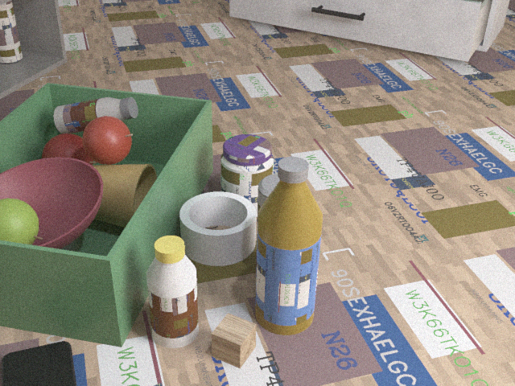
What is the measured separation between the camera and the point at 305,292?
0.67 m

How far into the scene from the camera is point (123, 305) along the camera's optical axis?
0.67 metres

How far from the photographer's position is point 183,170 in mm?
829

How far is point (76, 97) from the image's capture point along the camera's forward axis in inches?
37.99

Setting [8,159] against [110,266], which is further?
[8,159]

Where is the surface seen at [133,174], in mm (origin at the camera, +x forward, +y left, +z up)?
(803, 157, 23)

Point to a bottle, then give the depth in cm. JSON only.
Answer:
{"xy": [91, 110], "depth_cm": 89.5}

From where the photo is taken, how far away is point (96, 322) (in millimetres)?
667

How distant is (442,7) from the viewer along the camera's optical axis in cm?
134.0

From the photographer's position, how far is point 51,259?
629 mm

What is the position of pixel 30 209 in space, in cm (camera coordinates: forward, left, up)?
(72.5, 26.0, -1.9)

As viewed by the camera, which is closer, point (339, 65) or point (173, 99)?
point (173, 99)

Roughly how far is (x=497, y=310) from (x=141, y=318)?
415mm

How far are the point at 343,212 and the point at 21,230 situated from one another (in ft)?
1.42

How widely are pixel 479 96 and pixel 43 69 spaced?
2.894 feet

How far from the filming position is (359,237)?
0.85m

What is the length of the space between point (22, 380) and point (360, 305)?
1.240 ft

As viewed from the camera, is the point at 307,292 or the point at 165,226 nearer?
the point at 307,292
